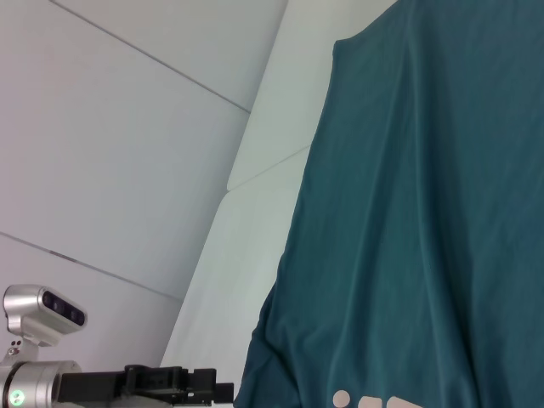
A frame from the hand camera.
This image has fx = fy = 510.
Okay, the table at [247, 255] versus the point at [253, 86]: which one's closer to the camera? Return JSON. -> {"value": "table at [247, 255]"}
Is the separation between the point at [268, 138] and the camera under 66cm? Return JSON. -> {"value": false}
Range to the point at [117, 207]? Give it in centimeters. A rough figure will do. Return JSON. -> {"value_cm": 94}
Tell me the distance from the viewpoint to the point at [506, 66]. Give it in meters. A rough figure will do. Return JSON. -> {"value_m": 0.40}
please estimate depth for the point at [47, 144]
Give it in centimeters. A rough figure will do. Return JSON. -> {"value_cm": 89}
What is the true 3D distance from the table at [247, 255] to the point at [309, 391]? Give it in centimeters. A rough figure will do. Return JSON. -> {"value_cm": 31}
